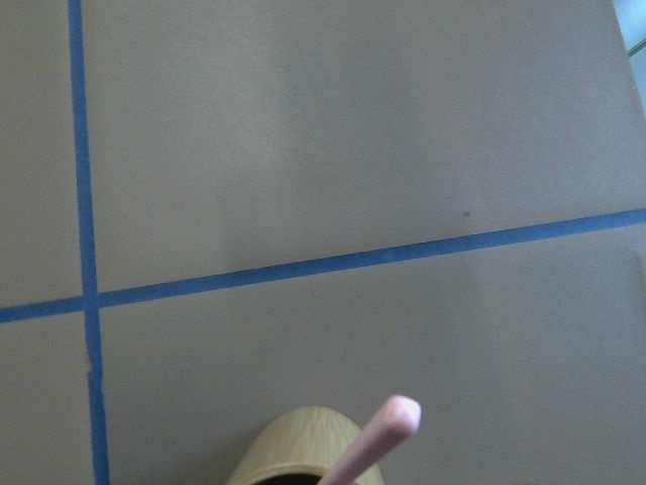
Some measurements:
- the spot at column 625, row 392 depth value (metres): 0.31
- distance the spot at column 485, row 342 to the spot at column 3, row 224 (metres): 0.34
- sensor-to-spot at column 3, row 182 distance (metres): 0.33
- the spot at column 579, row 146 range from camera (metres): 0.34
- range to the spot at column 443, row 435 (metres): 0.30
